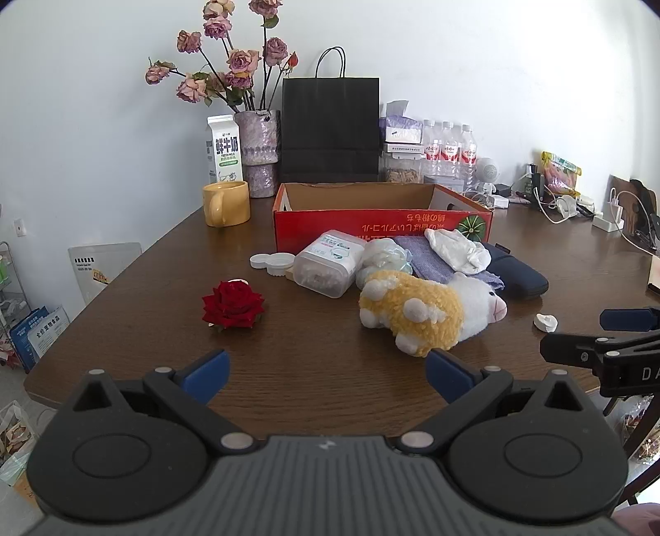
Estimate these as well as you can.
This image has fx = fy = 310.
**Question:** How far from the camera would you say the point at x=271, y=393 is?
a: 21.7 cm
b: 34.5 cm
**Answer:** a

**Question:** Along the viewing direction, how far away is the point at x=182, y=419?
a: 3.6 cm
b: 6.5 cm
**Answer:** b

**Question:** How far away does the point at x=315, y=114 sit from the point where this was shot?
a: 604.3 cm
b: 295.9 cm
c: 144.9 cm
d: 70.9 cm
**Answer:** d

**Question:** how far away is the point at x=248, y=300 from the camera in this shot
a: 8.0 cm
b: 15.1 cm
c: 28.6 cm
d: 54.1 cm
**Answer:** c

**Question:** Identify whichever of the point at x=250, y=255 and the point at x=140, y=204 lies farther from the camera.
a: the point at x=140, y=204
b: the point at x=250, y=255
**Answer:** a

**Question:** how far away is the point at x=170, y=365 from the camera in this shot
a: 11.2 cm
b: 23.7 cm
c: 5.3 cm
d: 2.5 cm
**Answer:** b

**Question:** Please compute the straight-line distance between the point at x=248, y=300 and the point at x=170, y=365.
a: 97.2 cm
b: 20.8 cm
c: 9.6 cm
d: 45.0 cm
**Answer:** c

